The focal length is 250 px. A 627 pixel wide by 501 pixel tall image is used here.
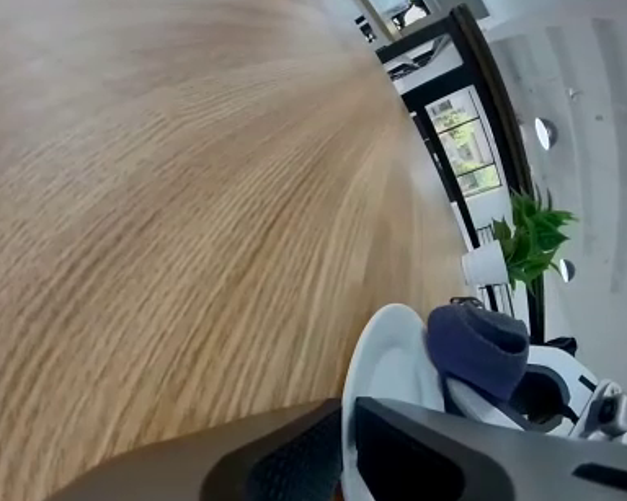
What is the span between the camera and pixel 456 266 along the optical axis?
44.3 cm

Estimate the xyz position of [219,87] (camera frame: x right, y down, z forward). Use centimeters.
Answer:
(-4.5, -7.7, 10.6)

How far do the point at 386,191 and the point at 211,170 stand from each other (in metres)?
0.177

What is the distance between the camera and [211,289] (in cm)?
7.9

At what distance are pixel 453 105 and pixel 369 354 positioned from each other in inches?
246.90

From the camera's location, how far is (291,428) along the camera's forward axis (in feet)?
0.233

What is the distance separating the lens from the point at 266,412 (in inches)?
2.90

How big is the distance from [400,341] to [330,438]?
0.085 meters

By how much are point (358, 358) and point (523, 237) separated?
527 mm

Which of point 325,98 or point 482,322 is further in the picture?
point 325,98

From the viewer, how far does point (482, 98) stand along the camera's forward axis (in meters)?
0.536

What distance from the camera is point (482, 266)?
1.561ft

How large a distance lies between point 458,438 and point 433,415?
0.073 feet

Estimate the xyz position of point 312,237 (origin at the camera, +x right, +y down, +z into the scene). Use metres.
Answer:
(-0.001, -0.007, 0.126)

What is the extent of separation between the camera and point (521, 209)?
419 millimetres

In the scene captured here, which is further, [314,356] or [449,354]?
[449,354]

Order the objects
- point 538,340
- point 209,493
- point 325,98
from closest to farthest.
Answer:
point 209,493 → point 325,98 → point 538,340

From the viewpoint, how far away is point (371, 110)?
0.925 ft

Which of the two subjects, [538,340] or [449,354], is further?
[538,340]

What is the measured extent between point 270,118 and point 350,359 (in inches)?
5.41

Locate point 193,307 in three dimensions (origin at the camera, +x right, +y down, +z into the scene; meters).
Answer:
(-0.037, 0.017, 0.072)

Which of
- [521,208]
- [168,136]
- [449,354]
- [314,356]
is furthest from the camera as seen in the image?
[521,208]

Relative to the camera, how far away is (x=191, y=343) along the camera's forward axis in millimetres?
68
